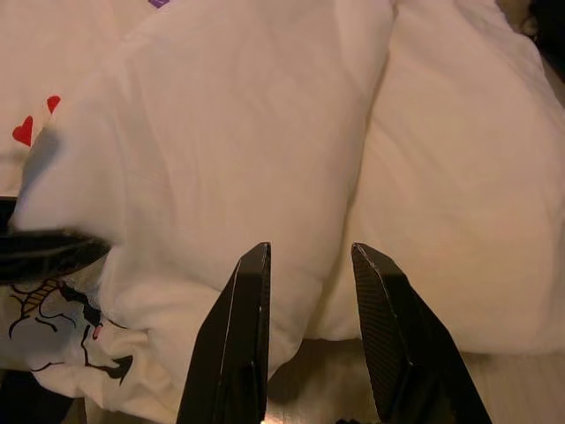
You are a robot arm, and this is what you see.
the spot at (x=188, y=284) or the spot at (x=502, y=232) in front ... spot at (x=188, y=284)
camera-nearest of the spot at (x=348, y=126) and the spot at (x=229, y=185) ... spot at (x=229, y=185)
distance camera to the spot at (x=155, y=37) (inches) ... 9.9
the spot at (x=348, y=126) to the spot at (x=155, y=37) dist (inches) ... 5.8
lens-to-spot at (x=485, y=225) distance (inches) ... 9.4
